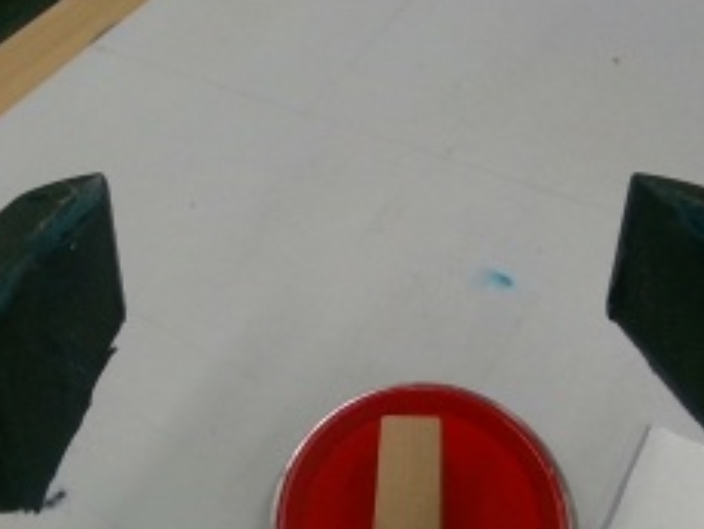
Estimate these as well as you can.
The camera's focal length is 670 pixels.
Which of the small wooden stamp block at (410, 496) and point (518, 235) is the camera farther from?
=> point (518, 235)
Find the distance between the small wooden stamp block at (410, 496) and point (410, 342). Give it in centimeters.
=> 7.3
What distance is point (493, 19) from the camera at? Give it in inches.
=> 12.8
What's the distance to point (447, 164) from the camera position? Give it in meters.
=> 0.270
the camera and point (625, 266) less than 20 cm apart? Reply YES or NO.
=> YES.
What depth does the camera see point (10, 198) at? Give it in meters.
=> 0.297
